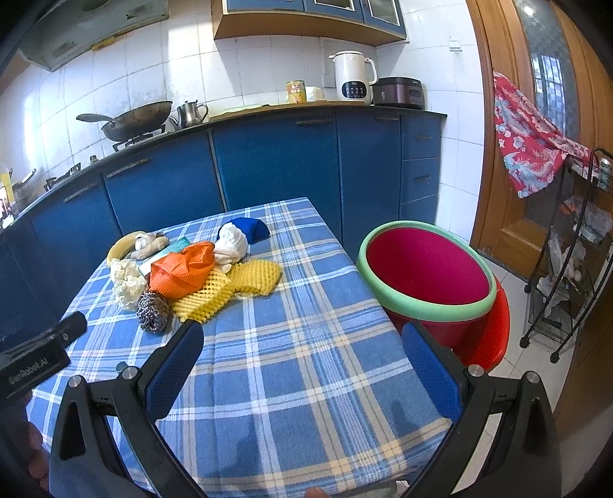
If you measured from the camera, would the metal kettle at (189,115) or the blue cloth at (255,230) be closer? blue cloth
